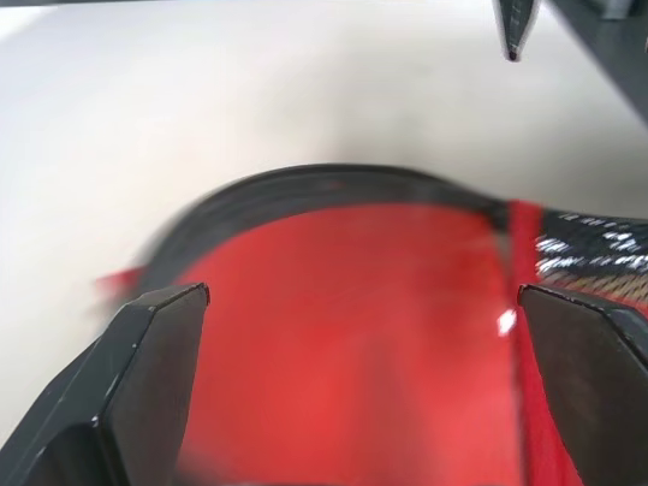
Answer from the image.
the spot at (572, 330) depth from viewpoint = 8 cm
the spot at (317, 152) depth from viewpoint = 33 cm
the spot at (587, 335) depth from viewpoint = 8 cm
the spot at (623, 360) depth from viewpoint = 7 cm
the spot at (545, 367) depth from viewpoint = 9 cm
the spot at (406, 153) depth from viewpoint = 32 cm
